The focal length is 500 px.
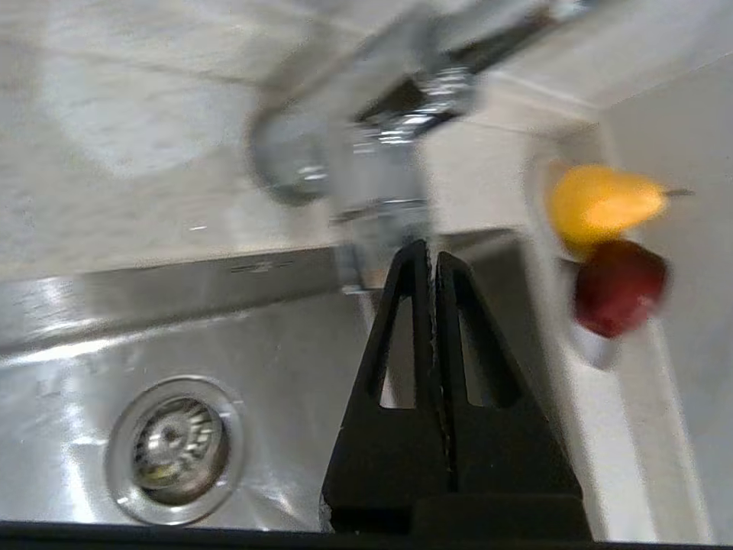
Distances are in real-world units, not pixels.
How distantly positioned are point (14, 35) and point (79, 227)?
2.94 inches

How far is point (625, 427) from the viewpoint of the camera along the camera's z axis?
48.5cm

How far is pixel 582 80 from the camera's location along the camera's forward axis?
0.402 m

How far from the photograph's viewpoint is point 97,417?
386 millimetres

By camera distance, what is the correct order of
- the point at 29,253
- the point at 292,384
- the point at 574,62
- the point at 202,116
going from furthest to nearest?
the point at 292,384 → the point at 574,62 → the point at 202,116 → the point at 29,253

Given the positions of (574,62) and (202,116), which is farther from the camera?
(574,62)

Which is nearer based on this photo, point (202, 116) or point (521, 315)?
point (202, 116)

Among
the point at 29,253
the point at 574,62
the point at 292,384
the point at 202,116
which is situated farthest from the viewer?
the point at 292,384

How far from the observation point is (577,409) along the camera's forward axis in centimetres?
43.7

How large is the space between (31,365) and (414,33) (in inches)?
13.87

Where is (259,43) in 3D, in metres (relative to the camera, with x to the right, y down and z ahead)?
(-0.052, -0.113, 0.244)

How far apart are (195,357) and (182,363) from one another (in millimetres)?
13

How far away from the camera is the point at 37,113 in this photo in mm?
193

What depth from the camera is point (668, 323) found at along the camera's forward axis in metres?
0.473

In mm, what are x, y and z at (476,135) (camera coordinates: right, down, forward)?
(94, -117, 417)

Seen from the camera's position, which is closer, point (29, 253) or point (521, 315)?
point (29, 253)

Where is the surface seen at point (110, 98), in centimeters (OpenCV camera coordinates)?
(-10.9, -7.5, 21.5)

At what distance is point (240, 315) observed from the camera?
479 millimetres

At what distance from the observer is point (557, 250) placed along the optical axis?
1.513 feet

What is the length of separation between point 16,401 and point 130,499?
11.3cm

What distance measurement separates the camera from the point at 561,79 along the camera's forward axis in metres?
0.390

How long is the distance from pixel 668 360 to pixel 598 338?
82 mm

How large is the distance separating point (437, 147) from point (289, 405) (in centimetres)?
28.1
